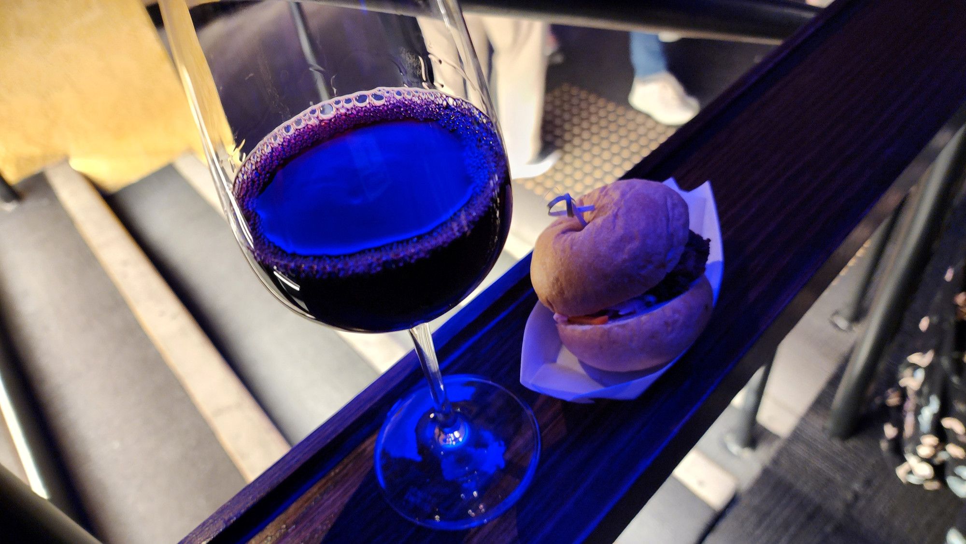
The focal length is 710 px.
how far away is the red wine located at (376, 207) from the camera in this shot
Measure in cm. Answer: 24.5
What's the depth to the slider burger located at (625, 276) (cm)? Answer: 28.3
Need depth of the white paper wrapper located at (587, 379) from the camera. Measure in cm. Answer: 29.1
For this photo, is the point at (80, 446) or the point at (355, 233) closer to the camera? Answer: point at (355, 233)
How far is it from the red wine located at (376, 207) over to the slider burger located at (625, 276) (cm)? Answer: 10.3
How much greater is the camera distance to the point at (928, 25) than to the point at (247, 228) (cm)? Answer: 12.8
Between the white paper wrapper located at (587, 379) and the point at (80, 446), how far is it (cm)? Answer: 32.7
